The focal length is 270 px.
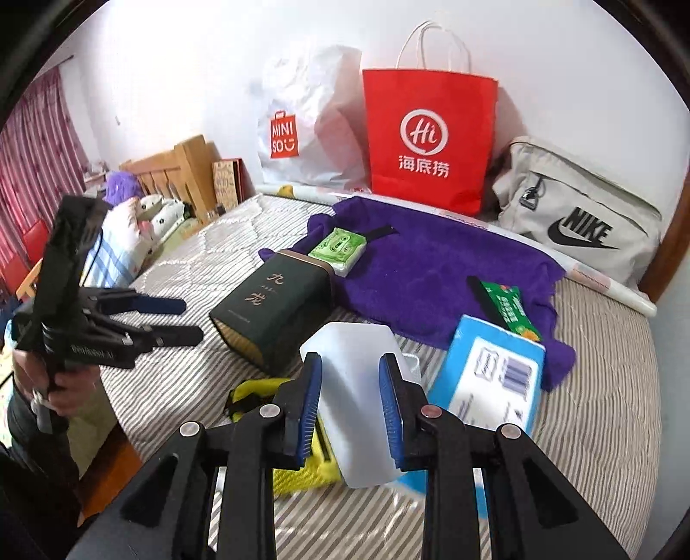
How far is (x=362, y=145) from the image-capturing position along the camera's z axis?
509mm

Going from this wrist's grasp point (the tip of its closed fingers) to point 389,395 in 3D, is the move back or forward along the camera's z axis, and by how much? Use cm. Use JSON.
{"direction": "back", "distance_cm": 4.0}

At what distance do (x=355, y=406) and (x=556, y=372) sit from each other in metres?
0.22

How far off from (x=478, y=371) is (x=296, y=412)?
0.522 feet

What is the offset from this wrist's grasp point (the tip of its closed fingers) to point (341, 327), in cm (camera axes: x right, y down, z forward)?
(-0.6, -1.8, 1.8)

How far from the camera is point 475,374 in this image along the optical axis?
0.596 ft

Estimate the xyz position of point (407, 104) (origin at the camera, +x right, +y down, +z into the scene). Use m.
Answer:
(0.097, -0.320, 0.362)

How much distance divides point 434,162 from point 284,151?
0.30 m

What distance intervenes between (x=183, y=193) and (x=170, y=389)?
3.729ft

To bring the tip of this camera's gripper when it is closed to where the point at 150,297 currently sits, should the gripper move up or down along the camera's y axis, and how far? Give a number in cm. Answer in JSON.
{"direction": "up", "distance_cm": 3.2}

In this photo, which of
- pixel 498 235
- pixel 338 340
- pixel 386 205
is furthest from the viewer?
pixel 386 205

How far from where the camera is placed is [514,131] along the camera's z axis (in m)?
0.37

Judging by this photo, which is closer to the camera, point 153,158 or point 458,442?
point 458,442

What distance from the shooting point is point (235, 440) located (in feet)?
0.20

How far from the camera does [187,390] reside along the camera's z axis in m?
0.24

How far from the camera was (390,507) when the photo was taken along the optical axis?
162 mm

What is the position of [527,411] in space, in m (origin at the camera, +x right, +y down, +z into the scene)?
(0.132, 0.088, 0.153)

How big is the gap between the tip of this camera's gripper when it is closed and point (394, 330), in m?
0.17

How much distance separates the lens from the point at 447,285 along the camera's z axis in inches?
13.01

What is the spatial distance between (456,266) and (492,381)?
8.40 inches

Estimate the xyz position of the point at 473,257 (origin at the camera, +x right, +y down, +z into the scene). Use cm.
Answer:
(18.4, -5.3, 36.8)

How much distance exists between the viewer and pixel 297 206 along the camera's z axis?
529 mm

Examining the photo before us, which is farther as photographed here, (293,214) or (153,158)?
(153,158)

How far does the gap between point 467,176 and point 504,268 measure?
0.577ft

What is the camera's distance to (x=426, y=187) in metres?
0.46

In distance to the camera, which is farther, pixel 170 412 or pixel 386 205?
pixel 386 205

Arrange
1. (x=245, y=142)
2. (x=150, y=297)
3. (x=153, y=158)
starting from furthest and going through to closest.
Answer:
(x=153, y=158), (x=245, y=142), (x=150, y=297)
